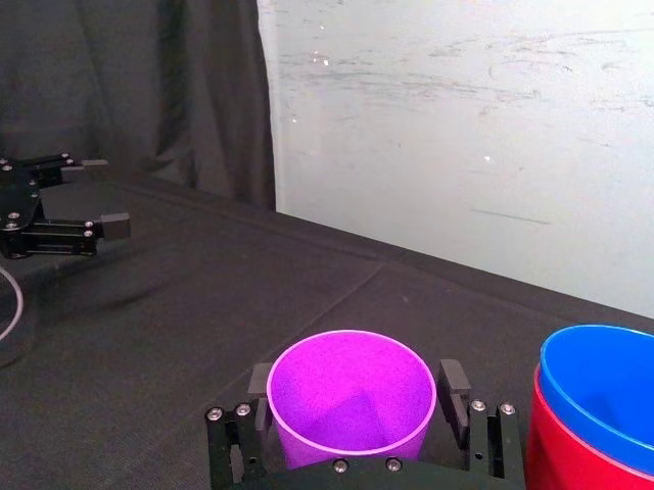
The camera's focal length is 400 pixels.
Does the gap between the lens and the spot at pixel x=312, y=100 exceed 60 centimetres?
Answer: yes
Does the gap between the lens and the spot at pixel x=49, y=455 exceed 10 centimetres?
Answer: yes
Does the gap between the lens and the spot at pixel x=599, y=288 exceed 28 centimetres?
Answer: yes
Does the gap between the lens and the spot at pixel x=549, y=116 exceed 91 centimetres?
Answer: no
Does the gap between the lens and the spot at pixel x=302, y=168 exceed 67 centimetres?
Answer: yes
